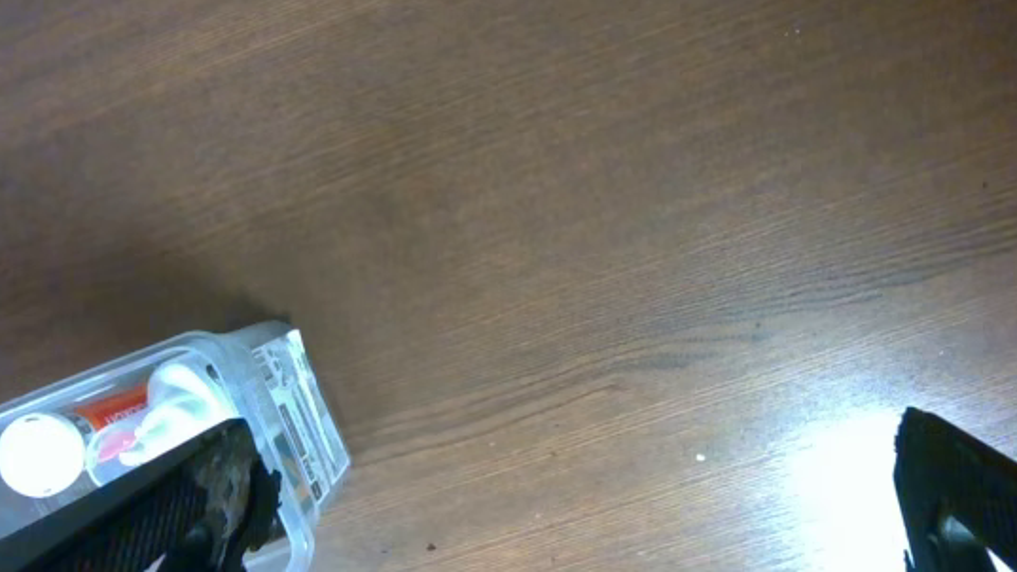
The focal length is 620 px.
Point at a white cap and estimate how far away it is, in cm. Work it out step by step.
Position in the image: (38, 451)
Edge pixels: (40, 413), (40, 497)
Apparent span = 497 - 413 = 84 px
Actual span: about 3.4 cm
Distance from the camera = focal length * actual span / apparent span = 620 * 3.4 / 84 = 25.1 cm
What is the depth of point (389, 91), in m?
0.380
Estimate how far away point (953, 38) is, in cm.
36.9
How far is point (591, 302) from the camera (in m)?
0.384
